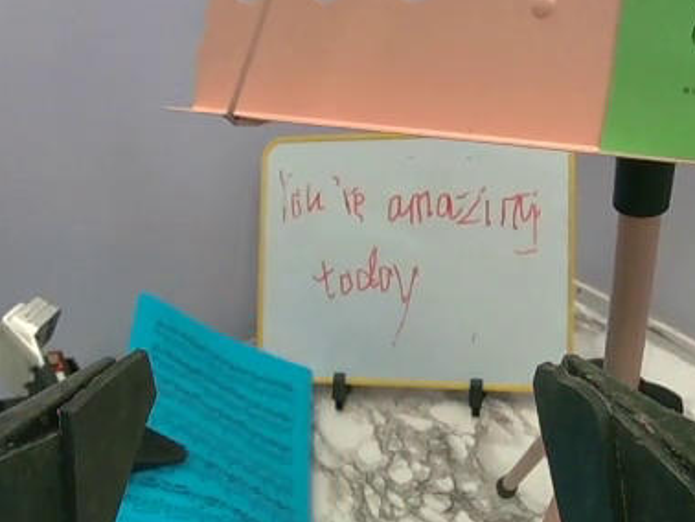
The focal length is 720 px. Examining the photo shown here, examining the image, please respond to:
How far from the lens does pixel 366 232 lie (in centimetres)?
80.7

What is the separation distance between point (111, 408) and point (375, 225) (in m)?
0.678

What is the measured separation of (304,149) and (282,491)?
383 millimetres

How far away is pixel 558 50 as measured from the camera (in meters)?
0.248

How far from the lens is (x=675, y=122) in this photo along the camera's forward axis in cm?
22.7

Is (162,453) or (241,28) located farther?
(162,453)

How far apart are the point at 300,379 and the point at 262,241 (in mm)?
170

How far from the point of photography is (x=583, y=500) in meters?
0.117

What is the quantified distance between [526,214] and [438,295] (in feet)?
0.419

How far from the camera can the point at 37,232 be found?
2.539 feet

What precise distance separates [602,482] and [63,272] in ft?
2.574

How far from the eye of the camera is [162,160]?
2.686 feet

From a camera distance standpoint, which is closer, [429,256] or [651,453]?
[651,453]

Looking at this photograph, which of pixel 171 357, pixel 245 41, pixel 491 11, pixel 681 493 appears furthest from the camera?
pixel 171 357

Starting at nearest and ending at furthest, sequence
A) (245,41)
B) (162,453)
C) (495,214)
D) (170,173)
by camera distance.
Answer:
(245,41) < (162,453) < (495,214) < (170,173)

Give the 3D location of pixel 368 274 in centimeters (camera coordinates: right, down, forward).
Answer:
(2.4, 1.6, 80.4)

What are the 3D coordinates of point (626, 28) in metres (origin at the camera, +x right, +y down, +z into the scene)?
(0.092, -0.076, 0.235)

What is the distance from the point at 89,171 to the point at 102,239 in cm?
8.0

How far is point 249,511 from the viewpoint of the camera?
58.8 centimetres

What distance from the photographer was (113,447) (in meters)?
0.135

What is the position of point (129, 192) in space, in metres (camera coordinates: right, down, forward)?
(-0.242, -0.076, 0.813)

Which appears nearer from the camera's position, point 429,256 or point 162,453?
point 162,453

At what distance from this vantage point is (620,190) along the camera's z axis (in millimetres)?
306
